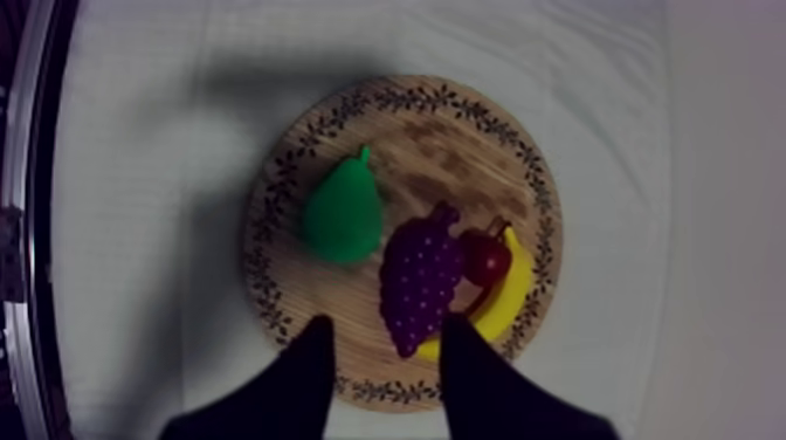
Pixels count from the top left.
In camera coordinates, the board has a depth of 40.5 cm.
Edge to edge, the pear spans 5.8 cm.
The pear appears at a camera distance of 33.6 cm.
